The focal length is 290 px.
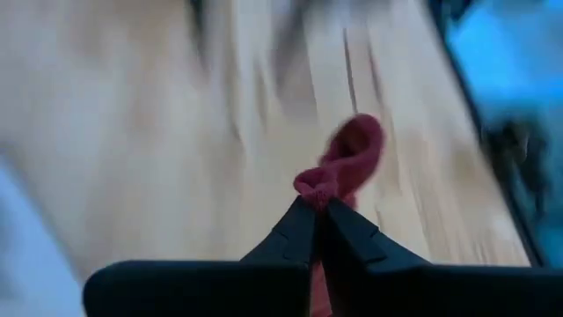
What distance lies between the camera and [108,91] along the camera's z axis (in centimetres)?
30.4

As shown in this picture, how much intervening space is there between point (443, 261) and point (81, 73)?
41.8 cm

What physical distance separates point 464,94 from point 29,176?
0.467m

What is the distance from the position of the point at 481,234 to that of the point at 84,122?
40.9 centimetres

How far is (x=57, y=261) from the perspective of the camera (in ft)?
0.777

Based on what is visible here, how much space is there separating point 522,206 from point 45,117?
492 mm

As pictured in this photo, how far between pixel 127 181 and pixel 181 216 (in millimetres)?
63

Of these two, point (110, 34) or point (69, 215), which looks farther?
point (110, 34)

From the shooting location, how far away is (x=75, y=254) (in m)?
0.239

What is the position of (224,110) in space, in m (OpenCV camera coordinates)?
(-0.063, -0.054, 0.304)

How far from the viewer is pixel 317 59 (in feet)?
1.116

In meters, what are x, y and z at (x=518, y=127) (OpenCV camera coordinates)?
(0.267, -0.039, 0.321)

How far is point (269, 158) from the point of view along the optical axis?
28.5cm

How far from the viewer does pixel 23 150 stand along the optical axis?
10.74 inches

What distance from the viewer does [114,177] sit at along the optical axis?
0.268 m

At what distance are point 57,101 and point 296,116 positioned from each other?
252 mm

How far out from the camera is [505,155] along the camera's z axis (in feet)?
1.001

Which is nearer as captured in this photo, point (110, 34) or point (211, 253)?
point (211, 253)

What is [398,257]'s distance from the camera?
6.0cm

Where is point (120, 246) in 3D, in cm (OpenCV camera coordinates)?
(-14.2, 7.4, 24.4)
